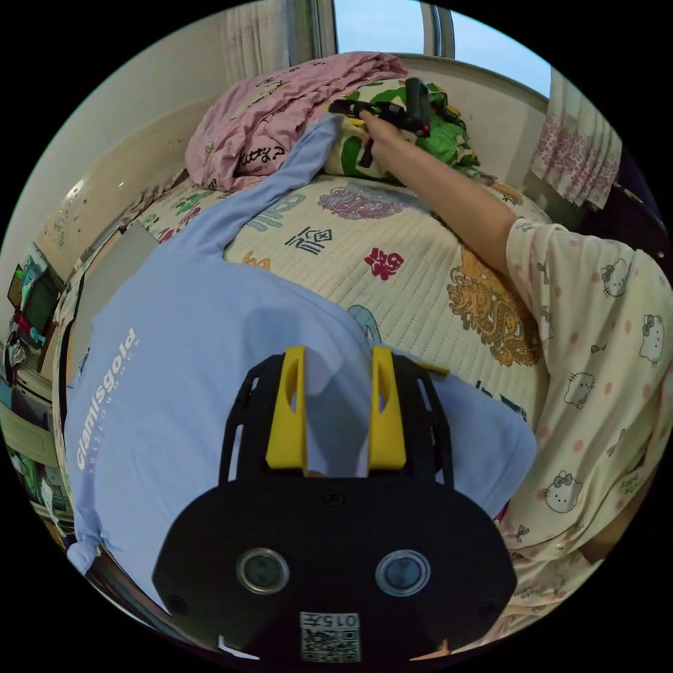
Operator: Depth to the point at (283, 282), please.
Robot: ~25.4 cm.
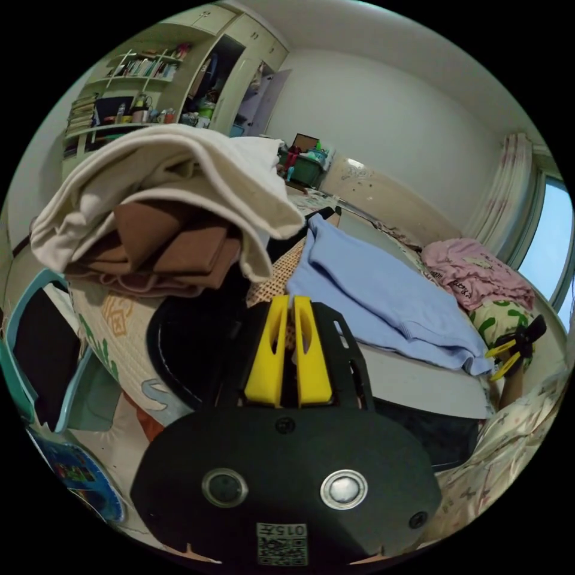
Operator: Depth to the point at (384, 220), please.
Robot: ~193.5 cm.
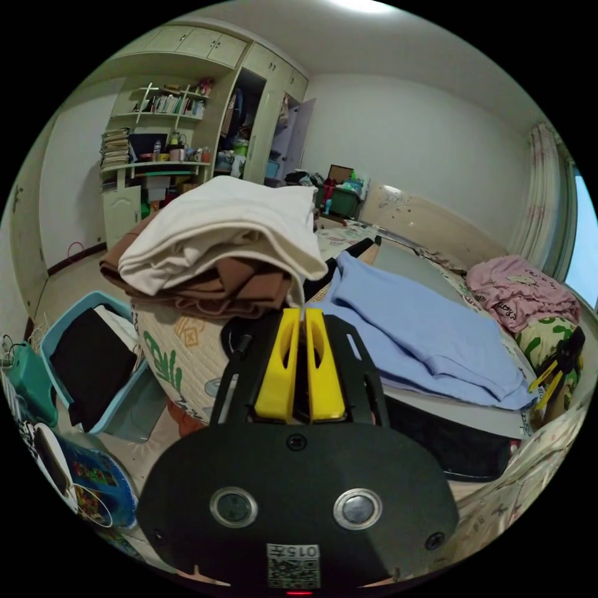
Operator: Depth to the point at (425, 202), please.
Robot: ~169.3 cm.
